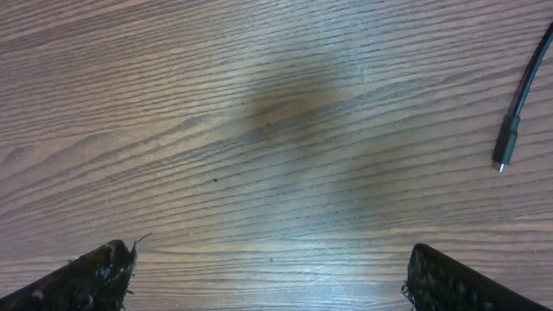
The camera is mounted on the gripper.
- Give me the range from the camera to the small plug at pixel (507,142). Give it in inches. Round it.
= 8
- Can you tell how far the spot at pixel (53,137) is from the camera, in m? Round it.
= 0.26
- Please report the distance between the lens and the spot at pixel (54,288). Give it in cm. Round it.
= 6
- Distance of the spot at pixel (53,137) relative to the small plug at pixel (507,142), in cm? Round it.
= 38
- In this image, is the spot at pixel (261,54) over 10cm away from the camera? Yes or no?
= Yes
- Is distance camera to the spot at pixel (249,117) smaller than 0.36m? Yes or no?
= Yes
